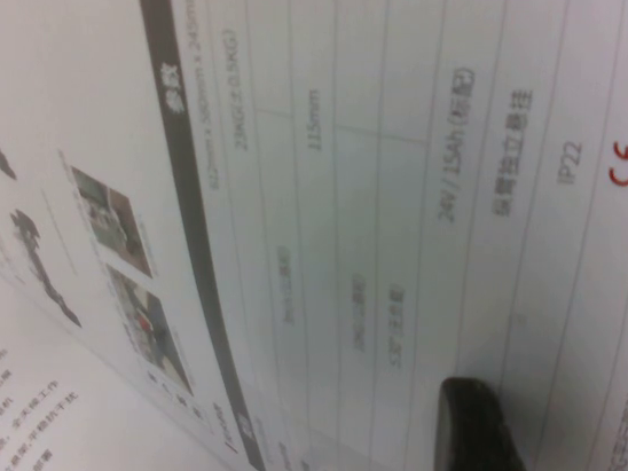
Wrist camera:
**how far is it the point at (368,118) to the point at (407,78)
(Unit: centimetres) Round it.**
1 cm.

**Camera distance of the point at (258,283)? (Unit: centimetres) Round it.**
14 cm.

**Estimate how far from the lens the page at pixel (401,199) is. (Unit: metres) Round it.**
0.10 m.

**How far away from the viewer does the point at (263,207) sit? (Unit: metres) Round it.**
0.13 m.

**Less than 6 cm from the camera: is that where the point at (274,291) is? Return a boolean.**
False

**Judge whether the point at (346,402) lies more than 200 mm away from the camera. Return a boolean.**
False

